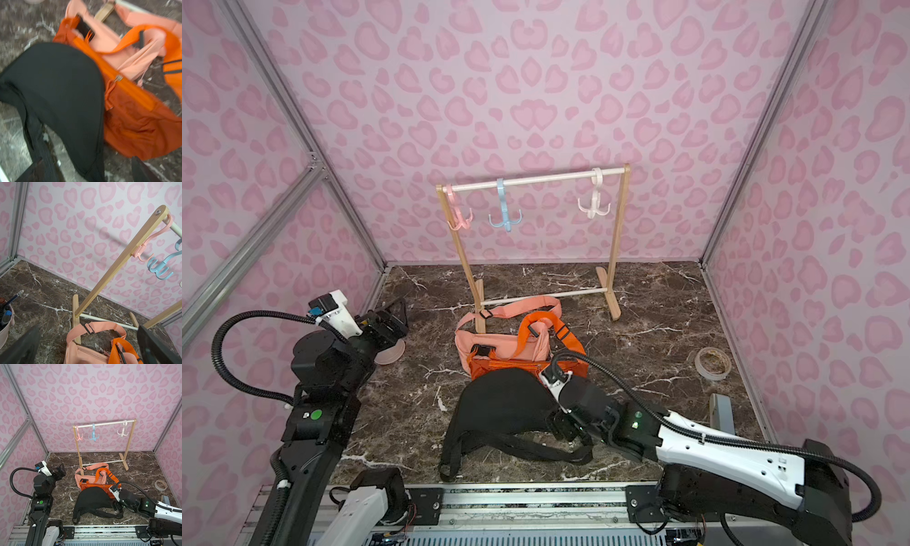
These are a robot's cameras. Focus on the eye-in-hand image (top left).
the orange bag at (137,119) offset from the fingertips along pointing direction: 0.086 m
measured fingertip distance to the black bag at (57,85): 0.155 m
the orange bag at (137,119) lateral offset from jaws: 0.076 m to the right
